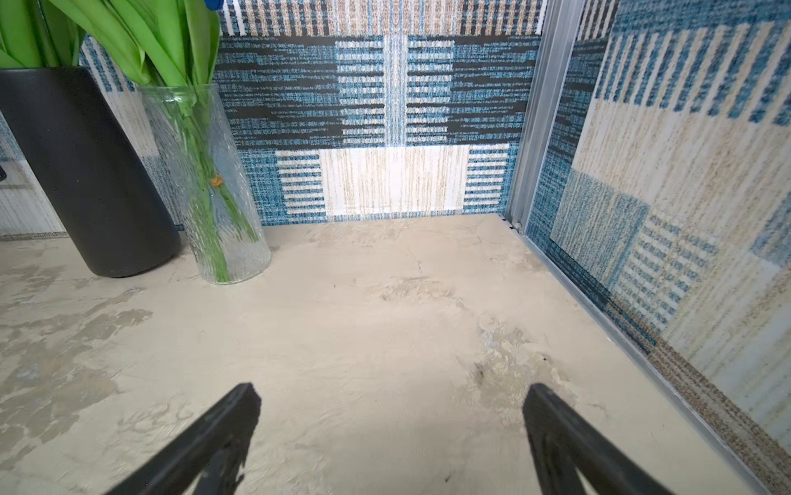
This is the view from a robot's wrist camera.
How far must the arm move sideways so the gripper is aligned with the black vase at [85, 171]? 319 mm to the left, approximately.
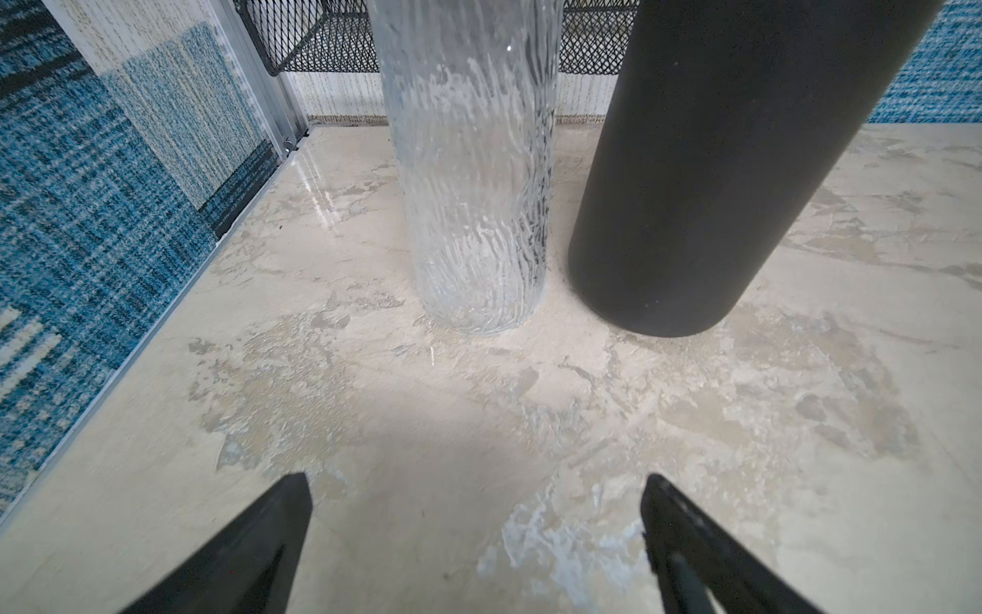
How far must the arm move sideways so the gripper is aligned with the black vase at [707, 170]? 91 mm to the right, approximately.
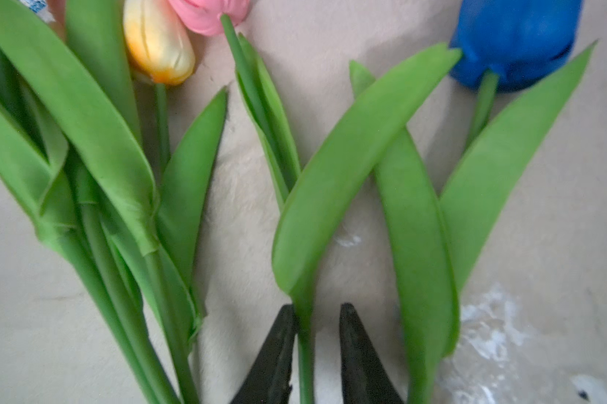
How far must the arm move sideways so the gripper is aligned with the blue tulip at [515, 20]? 61 mm to the right, approximately.
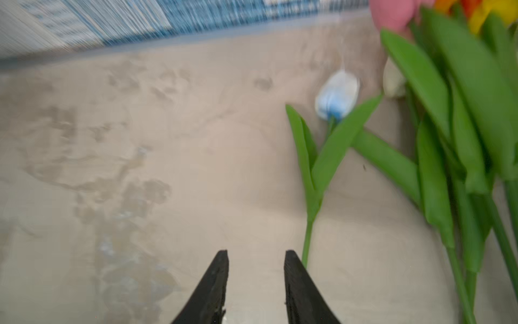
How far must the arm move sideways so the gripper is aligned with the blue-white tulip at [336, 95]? 71 mm to the right, approximately.
